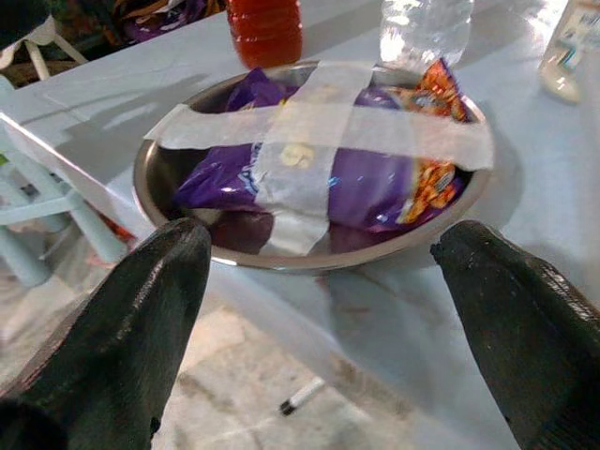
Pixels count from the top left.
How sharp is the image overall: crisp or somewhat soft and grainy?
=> Somewhat soft and grainy
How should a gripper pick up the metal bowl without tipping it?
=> Grip it firmly by the rim and lift it slowly while keeping it level.
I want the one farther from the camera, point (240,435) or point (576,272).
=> Point (240,435) is farther.
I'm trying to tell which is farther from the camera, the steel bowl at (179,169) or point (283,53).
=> My answer is point (283,53).
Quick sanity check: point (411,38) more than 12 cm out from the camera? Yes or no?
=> Yes.
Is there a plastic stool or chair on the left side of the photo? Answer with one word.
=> Yes
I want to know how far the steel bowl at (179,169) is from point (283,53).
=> roughly 17.5 cm
